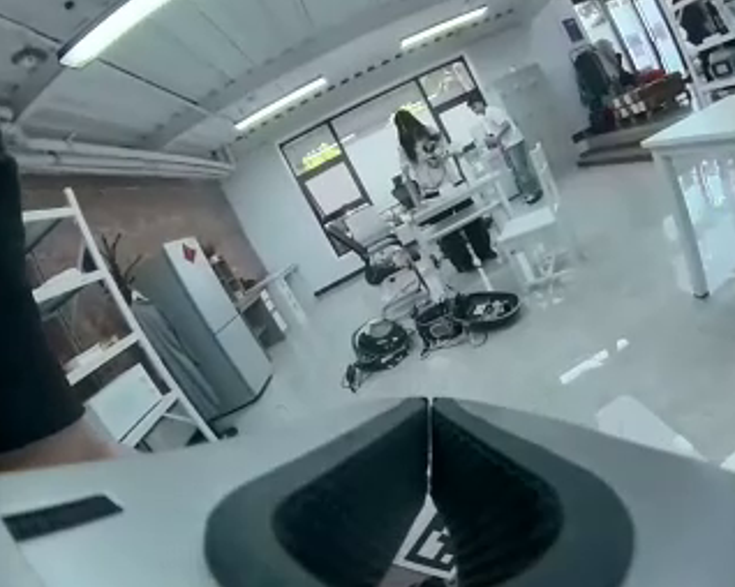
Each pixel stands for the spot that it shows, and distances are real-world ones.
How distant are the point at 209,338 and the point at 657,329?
2990 mm

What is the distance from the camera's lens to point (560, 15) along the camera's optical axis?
3.60 m

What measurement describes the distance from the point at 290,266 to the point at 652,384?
434.8cm

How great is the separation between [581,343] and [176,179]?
4647 mm

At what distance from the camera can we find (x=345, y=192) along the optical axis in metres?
4.53

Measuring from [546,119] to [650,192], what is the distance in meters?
2.46

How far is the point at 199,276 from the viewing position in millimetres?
2960

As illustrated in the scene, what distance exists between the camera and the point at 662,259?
1.49 m

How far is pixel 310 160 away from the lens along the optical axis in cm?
444.7

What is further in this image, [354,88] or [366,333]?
[354,88]

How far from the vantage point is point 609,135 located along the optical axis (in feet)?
12.52

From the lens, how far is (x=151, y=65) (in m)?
2.33

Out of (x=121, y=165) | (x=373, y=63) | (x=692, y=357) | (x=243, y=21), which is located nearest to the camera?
(x=692, y=357)

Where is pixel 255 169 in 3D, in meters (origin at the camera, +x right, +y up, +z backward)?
(-1.578, 1.641, -4.597)

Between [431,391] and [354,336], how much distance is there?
0.83 meters

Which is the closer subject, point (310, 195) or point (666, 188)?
point (666, 188)

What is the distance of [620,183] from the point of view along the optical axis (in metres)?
2.81

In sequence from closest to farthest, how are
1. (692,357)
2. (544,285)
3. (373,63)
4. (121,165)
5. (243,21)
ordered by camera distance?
(692,357)
(544,285)
(243,21)
(121,165)
(373,63)

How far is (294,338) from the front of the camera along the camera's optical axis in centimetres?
421.8

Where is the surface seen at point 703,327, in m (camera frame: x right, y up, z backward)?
(1.287, -0.190, -0.997)

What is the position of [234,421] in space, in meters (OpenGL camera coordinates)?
(-1.087, -1.047, -2.831)

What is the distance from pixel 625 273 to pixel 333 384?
2.03 metres
